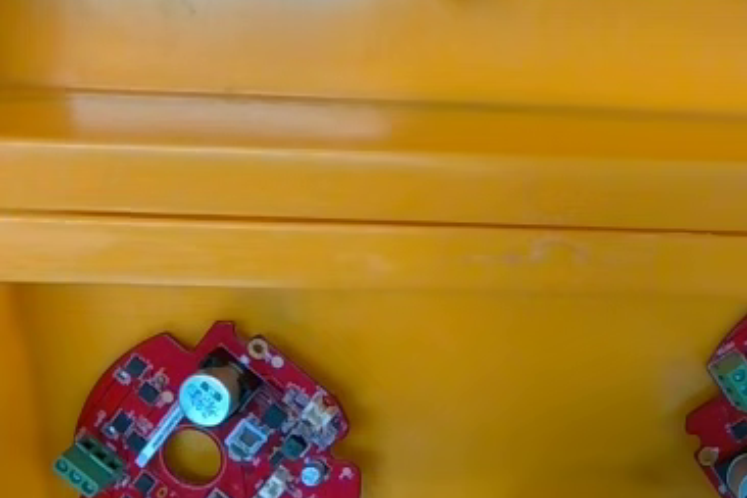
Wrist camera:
Question: Looking at the picture, what's the actual width of the green terminal block at pixel <86, 464>, in inches?
Answer: 0.6 inches.

Question: How far is the green terminal block at pixel <86, 464> from where the picture was taken, in inches?
Answer: 9.5 inches.

